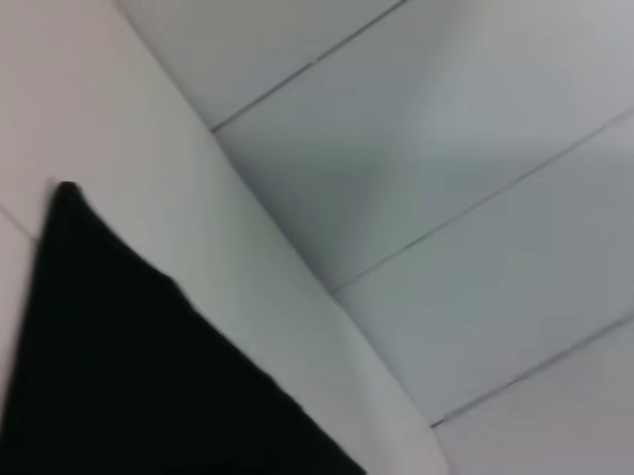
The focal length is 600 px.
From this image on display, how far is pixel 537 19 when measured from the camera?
91.8cm

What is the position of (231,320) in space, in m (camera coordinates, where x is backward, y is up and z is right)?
(-0.533, -0.070, -0.070)

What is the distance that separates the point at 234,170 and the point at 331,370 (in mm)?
347

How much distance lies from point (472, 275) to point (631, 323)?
0.320 meters

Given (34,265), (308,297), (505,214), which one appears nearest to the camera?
(34,265)

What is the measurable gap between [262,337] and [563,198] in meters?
0.677

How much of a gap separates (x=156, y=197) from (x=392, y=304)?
25.20 inches

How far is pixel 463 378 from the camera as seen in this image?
116.1 centimetres

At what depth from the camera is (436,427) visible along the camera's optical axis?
1190 mm

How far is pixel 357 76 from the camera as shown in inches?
36.71

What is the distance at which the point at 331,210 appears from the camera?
3.326 ft

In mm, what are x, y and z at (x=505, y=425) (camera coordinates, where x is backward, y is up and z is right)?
(-1124, -341, 361)

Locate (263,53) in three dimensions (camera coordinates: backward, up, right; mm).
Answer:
(-898, 278, -70)

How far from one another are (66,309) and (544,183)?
2.909ft

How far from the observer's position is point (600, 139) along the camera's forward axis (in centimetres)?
99.6

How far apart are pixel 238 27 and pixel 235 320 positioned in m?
0.511

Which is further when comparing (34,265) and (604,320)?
(604,320)

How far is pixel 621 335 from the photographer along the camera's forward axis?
1117 mm

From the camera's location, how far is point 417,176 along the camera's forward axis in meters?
1.001

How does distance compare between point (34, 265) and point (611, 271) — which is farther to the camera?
point (611, 271)

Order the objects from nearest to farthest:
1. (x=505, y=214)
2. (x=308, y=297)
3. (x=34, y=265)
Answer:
(x=34, y=265), (x=308, y=297), (x=505, y=214)

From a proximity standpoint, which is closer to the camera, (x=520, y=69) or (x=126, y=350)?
(x=126, y=350)

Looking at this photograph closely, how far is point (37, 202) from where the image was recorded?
0.351m
